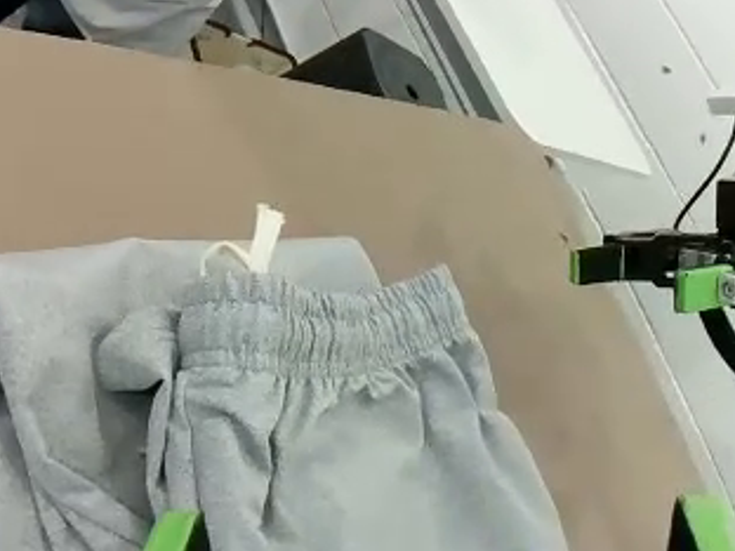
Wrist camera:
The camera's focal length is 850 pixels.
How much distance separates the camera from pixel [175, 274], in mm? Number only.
381
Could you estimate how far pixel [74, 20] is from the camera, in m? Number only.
0.760
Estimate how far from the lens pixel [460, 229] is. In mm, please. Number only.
667
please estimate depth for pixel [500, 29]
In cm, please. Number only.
108.8
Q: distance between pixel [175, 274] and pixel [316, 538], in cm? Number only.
13.6
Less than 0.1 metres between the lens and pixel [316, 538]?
no
